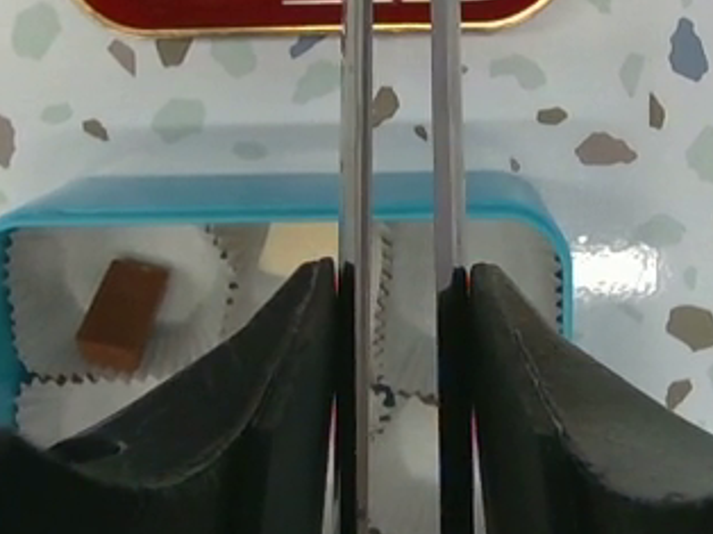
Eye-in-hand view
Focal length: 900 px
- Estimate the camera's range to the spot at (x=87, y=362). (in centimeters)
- 31.2 centimeters
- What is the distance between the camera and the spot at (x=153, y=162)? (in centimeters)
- 32.1 centimeters
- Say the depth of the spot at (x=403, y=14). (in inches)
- 11.5 inches
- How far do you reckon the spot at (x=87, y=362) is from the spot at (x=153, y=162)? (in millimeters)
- 72 millimeters
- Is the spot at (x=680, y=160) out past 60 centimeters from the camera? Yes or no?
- no
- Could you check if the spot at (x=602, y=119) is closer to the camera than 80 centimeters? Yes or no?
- yes
